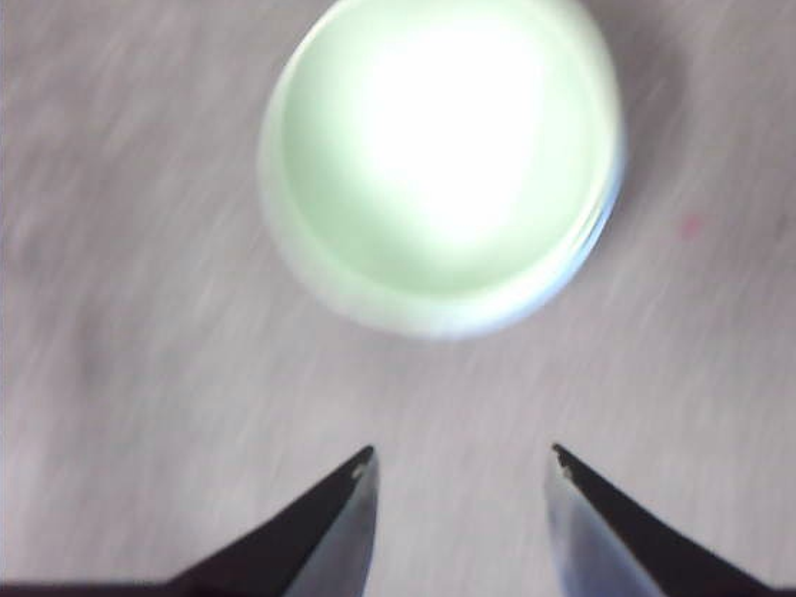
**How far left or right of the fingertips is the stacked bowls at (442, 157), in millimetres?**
Close to 10 millimeters to the left.

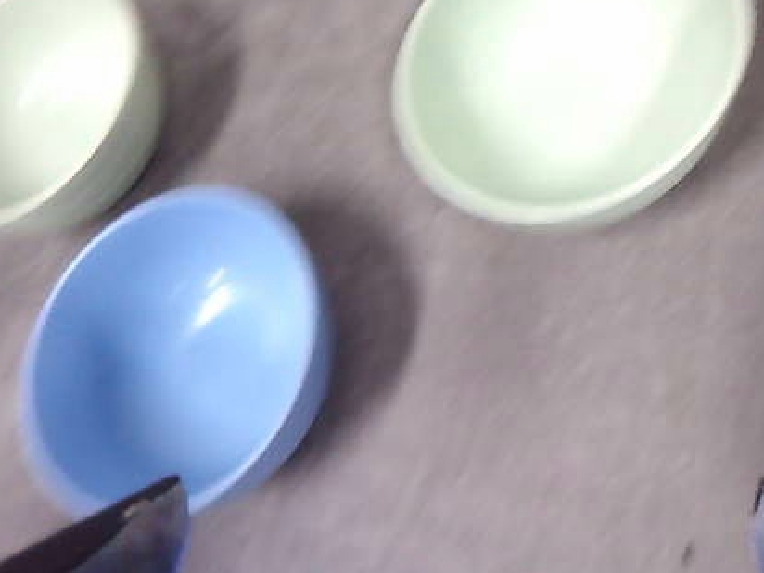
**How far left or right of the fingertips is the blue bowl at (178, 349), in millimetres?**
Close to 140 millimeters to the left.

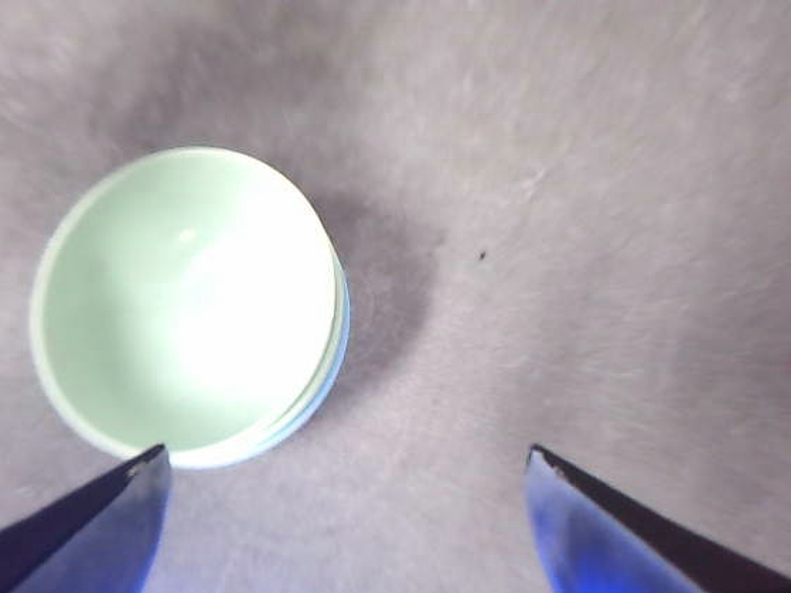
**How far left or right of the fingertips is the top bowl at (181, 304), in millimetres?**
Close to 91 millimeters to the left.

